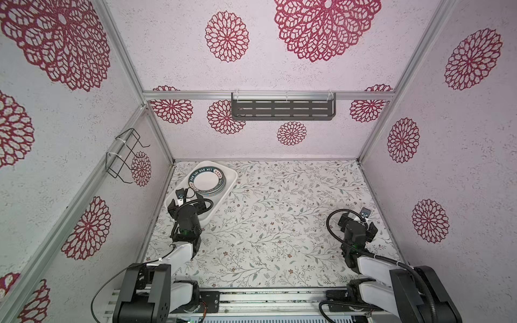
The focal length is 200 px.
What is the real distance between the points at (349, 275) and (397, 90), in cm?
85.8
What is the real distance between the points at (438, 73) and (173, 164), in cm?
134.1
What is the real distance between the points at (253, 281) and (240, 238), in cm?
18.8
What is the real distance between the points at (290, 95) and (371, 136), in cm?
55.3
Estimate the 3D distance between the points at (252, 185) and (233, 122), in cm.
35.8
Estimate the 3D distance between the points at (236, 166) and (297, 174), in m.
0.37
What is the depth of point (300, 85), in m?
0.94
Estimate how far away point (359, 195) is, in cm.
108.3
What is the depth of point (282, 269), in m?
0.84
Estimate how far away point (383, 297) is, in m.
0.55
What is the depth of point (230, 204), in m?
1.04
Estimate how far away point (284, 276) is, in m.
0.82
